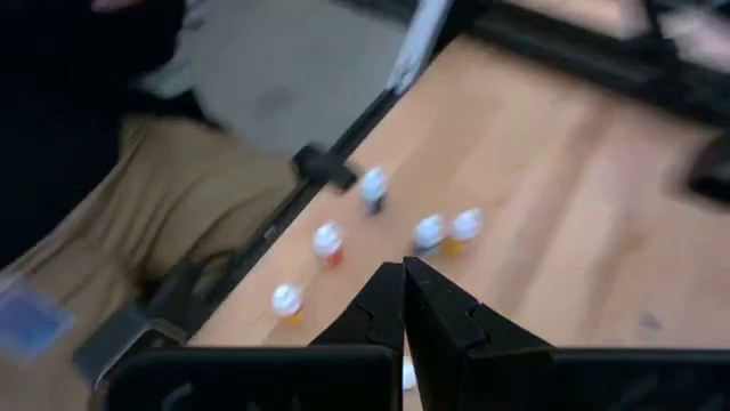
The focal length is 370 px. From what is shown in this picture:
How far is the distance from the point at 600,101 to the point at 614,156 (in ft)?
0.231

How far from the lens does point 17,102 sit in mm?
448

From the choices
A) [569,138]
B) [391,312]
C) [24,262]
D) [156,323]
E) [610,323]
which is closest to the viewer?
[391,312]

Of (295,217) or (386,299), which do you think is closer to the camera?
(386,299)

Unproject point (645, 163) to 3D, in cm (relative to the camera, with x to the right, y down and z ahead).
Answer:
(24.9, -3.9, 32.8)

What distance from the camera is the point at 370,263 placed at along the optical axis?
0.287 meters

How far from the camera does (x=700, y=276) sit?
276 millimetres

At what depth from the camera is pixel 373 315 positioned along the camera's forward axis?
0.069m

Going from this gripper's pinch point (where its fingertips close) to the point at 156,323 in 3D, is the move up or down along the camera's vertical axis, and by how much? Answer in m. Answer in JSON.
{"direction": "down", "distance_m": 0.051}

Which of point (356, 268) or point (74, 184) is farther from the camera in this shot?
point (74, 184)

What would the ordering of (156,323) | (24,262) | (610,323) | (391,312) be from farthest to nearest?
1. (24,262)
2. (610,323)
3. (156,323)
4. (391,312)

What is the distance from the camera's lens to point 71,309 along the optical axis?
1.602 feet

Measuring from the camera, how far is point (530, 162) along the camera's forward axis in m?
0.331

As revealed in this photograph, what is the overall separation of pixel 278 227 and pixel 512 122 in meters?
0.240

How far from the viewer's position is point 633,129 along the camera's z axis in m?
0.347

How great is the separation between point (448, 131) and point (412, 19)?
14.9 cm

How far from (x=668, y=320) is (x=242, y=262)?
0.317m

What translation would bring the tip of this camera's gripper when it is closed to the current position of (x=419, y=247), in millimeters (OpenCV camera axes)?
(31, 13, 183)

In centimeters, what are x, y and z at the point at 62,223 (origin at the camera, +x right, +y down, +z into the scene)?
(-43.7, 2.3, 52.4)

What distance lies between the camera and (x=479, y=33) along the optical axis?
0.407 metres

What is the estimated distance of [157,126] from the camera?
63.9 cm

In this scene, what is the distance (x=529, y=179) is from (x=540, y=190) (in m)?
0.012

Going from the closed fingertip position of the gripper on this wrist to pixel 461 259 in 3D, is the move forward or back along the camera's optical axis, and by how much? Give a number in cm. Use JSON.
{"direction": "forward", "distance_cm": 17.8}

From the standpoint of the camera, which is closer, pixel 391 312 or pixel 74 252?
pixel 391 312

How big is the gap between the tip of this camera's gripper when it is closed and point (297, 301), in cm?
14.9

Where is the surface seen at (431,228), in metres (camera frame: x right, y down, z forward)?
(0.045, 0.015, 0.256)

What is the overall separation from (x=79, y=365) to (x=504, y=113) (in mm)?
380
